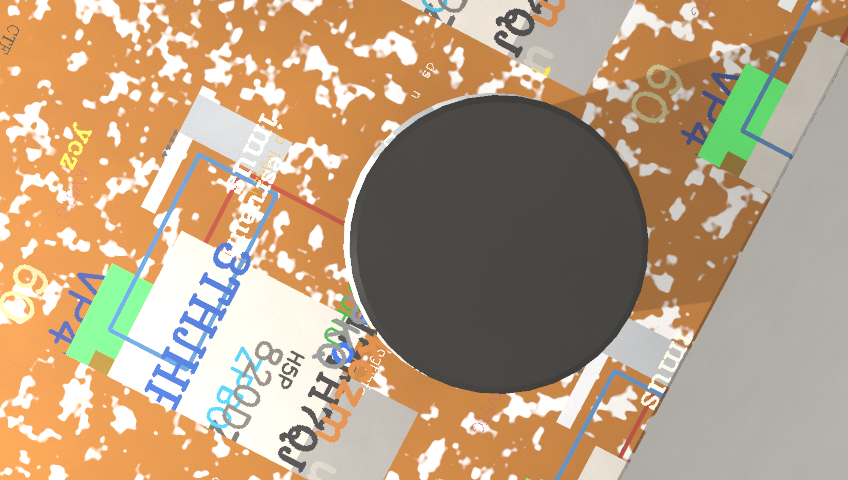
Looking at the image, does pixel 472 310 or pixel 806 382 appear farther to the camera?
pixel 806 382

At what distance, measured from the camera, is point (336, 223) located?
33.0 cm

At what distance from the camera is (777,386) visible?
87.3cm

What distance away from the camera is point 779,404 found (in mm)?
851

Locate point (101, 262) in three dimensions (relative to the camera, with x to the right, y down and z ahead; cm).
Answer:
(-13.4, 0.9, 33.1)

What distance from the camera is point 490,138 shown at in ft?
0.656

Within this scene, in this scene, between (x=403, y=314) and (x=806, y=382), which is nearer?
(x=403, y=314)

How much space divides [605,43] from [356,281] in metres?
0.180

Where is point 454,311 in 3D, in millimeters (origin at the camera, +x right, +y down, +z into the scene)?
(8, 18, 201)

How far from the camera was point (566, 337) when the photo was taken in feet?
0.661

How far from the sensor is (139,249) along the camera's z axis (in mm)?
330

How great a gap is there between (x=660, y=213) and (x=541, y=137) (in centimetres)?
14.7

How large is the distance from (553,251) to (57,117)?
0.230 meters

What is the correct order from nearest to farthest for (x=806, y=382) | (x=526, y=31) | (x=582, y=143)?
(x=582, y=143) → (x=526, y=31) → (x=806, y=382)

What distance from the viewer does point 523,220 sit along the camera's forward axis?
0.658ft

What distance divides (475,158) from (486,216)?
0.58 inches

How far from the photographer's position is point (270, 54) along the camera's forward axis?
32.8cm
